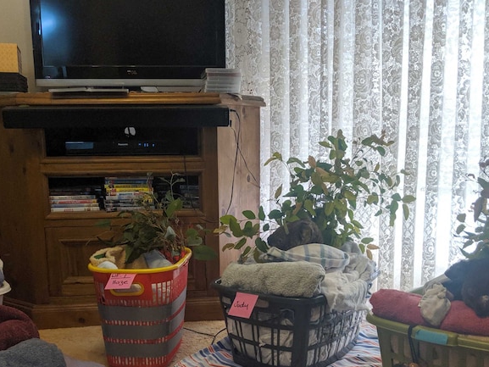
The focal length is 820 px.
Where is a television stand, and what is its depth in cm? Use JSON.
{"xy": [75, 234], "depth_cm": 339.0}
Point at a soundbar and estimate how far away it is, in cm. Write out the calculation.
Position in the image: (115, 115)
Endpoints: (3, 117), (229, 115)
Span in pixels = √((229 − 3)² + (117 − 115)²) = 226 px
Actual span ≈ 88.3 cm
Depth = focal length × actual span ÷ span in pixels = 820 × 88.3 ÷ 226 = 320.4 cm
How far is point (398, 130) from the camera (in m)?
3.397
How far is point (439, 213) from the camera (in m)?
3.346
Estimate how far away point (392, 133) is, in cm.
339.4
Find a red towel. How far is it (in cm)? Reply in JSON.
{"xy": [466, 318], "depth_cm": 239.7}
